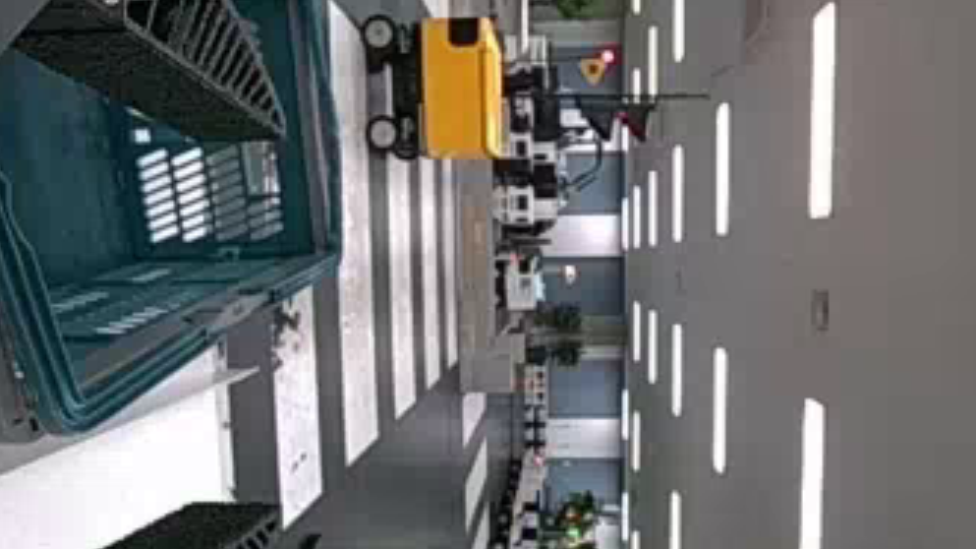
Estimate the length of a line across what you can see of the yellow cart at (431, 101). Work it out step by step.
Actual size ≈ 68.8 cm
Edge pixels: (431, 22), (431, 154)
Apparent size = 154 - 22 = 132 px
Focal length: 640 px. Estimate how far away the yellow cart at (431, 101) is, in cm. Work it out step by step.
Depth = focal length × actual size / apparent size = 640 × 68.8 / 132 = 333.6 cm
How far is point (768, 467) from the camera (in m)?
4.977
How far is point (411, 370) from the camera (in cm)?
447.3
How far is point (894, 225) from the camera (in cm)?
308.5
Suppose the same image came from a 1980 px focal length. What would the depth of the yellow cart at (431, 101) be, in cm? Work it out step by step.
Depth = focal length × actual size / apparent size = 1980 × 68.8 / 132 = 1032.0 cm
